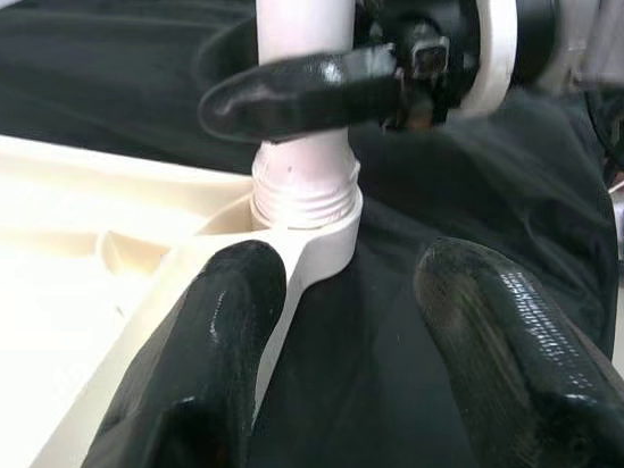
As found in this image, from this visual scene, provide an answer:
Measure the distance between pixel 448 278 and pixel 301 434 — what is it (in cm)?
15.4

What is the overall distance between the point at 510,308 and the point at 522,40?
152 mm

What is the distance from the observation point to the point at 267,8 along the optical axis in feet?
0.567

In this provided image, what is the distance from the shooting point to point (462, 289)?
7.7cm

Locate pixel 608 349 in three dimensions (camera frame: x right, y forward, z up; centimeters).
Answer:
(15.8, 24.7, -6.1)

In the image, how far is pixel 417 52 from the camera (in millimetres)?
162

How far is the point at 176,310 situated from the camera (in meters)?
0.071

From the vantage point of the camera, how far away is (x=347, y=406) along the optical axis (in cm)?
21.9

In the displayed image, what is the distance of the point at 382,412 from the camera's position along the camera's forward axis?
0.707 feet

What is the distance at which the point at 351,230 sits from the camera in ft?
0.798

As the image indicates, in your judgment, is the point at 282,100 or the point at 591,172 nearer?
the point at 282,100

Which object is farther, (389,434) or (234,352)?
(389,434)

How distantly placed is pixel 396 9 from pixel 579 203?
0.630 ft

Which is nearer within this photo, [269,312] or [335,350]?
[269,312]

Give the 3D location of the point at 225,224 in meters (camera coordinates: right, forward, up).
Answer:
(-0.045, 0.240, 0.005)

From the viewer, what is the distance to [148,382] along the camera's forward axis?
2.35 inches

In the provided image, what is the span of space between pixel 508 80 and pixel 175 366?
16.9 centimetres

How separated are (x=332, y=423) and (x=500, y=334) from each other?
0.166m

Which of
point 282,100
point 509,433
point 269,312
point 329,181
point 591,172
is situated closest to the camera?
point 509,433

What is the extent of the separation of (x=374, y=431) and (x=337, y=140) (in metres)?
0.132

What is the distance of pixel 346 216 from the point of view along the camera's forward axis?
23.7cm

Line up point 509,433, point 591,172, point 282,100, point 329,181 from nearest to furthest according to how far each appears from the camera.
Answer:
point 509,433 → point 282,100 → point 329,181 → point 591,172

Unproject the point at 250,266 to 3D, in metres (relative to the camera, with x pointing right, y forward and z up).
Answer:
(-0.011, 0.085, -0.006)
